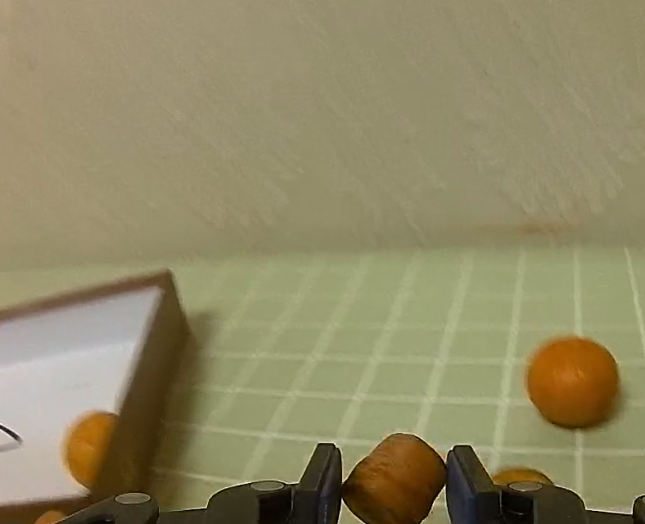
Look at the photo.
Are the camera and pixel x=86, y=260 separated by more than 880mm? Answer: Nope.
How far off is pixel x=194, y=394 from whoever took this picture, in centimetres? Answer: 34.9cm.
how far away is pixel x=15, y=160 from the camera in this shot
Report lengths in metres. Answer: 0.591m.
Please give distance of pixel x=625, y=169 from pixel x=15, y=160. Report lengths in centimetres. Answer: 57.9cm.
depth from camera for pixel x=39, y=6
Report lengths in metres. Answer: 0.504m.
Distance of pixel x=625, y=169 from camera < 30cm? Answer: Nope.
